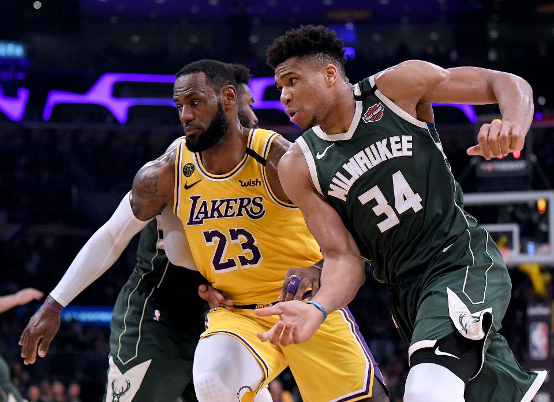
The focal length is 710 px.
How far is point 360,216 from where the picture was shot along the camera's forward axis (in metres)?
3.44

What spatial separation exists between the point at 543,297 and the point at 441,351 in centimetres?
930

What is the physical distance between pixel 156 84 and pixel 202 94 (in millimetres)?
12580

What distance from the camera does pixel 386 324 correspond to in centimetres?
1499

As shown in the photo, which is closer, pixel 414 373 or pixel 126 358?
pixel 414 373

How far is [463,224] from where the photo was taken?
337 centimetres

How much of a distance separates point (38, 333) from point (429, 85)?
283cm

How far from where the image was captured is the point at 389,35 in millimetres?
19016

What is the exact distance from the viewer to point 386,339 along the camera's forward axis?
1448cm

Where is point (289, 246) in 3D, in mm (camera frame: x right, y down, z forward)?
(72, 264, 4164)

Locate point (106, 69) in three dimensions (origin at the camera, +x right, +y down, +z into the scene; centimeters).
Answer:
(-406, -313, 1703)

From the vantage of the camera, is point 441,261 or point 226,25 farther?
point 226,25

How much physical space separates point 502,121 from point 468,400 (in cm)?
120

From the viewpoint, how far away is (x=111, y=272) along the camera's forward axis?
53.1 feet

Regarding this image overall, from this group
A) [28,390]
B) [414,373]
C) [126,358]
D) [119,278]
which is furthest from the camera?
[119,278]

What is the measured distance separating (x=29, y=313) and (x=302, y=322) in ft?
44.9

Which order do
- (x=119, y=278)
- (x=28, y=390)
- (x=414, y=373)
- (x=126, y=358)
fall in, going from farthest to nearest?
(x=119, y=278)
(x=28, y=390)
(x=126, y=358)
(x=414, y=373)

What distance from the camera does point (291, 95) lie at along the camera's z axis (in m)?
3.54

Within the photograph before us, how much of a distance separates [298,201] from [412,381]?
110 cm

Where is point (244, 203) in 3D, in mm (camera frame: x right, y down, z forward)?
(-188, 12, 4125)

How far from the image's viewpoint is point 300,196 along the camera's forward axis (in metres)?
3.58

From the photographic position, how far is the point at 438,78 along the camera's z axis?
3.38 m

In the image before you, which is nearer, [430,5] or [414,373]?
[414,373]
